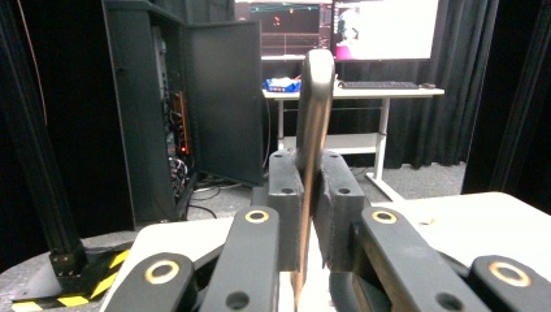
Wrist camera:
The range from the camera to the point at (147, 152) is 1.40 metres.
The point at (8, 160) lies at roughly 1.01 metres from the camera.
In this image, the depth of the point at (231, 94) is roughly 1.68 metres.
The 3D distance between the point at (447, 95) and the point at (118, 65) comes to 2.26 metres.
In this image, the depth of the point at (125, 129) is roughly 1.33 metres.
The z-distance from the camera to the point at (172, 144) is 1.81 metres.
From the viewpoint of this photo, the point at (447, 95) is 2.20 metres away.
